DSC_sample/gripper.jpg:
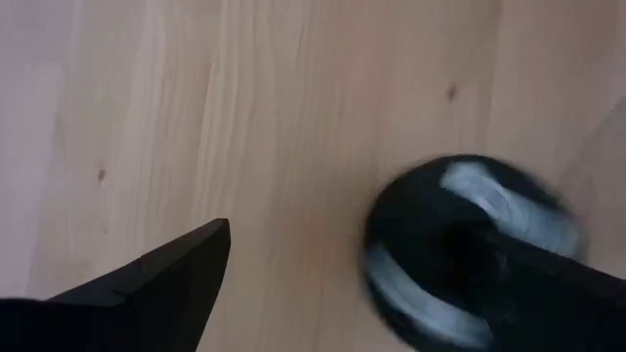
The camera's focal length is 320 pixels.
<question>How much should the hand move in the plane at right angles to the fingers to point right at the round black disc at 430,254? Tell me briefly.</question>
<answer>1.2 inches to the right and 0.3 inches down, roughly.</answer>
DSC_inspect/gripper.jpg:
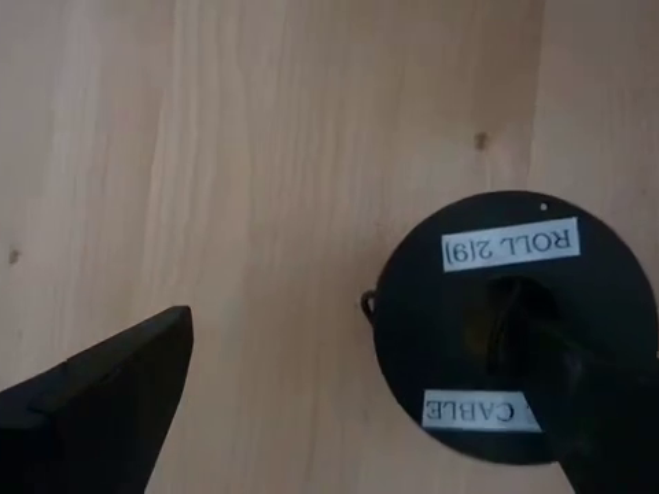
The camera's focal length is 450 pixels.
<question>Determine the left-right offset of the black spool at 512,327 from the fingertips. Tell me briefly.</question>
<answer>From here, 1.5 inches to the right.</answer>
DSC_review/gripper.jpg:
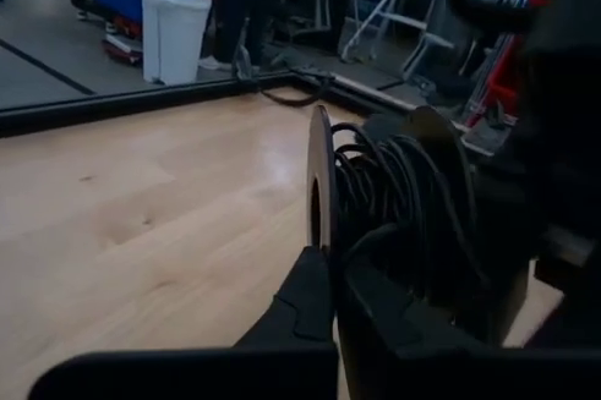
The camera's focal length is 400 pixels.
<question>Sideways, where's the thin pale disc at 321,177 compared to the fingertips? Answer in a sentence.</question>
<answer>It's 0.2 inches to the left.</answer>
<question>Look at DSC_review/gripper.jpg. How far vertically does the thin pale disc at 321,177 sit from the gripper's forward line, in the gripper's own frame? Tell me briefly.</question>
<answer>Approximately 0.9 inches up.</answer>
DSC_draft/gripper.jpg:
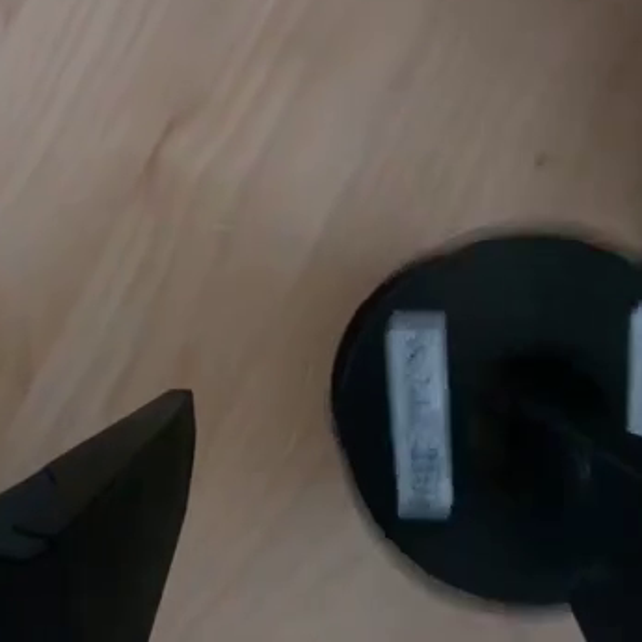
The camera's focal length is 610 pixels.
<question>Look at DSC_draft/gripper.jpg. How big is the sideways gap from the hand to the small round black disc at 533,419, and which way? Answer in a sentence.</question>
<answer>I'd say 1.1 inches to the right.</answer>
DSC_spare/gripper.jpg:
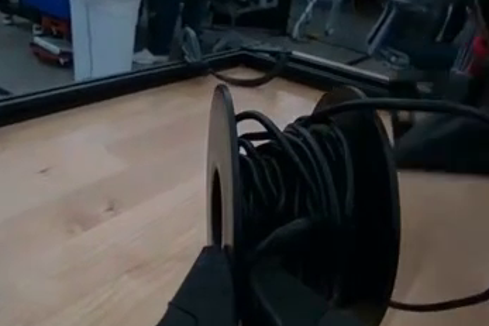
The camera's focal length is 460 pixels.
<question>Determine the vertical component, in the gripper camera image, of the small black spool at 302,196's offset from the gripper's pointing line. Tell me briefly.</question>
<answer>Looks like 0.5 inches up.</answer>
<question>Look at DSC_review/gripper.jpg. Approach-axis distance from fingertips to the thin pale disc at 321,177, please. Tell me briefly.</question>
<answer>0.5 inches more.</answer>
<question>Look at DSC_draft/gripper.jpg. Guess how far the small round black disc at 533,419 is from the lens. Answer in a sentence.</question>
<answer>I'd say 3.8 inches.</answer>
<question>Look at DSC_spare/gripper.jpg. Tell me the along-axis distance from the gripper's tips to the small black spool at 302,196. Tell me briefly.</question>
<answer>Approx. 0.6 inches.</answer>
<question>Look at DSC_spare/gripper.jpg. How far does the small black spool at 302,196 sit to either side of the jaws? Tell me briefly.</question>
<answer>Should be 0.6 inches to the right.</answer>
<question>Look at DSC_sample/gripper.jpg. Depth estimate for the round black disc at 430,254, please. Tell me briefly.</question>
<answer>Depth: 4.3 inches.</answer>
